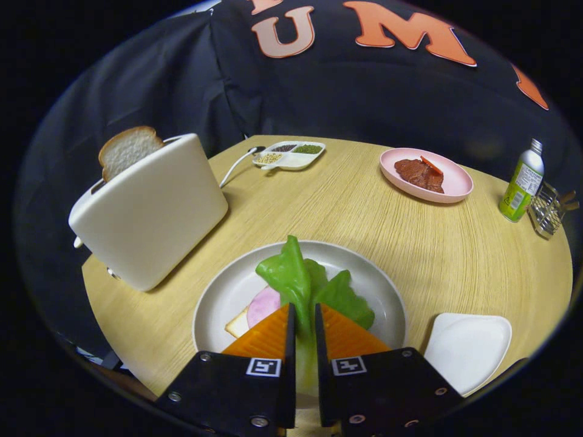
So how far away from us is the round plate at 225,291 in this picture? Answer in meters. Close to 0.188 meters.
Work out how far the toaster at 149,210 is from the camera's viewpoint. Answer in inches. Looks like 7.4 inches.
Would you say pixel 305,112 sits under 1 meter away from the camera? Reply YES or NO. YES
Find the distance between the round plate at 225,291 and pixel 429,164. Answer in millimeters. 409 millimeters
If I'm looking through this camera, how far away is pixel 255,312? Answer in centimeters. The depth is 15.2 centimeters.
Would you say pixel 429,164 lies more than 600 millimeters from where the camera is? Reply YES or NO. NO
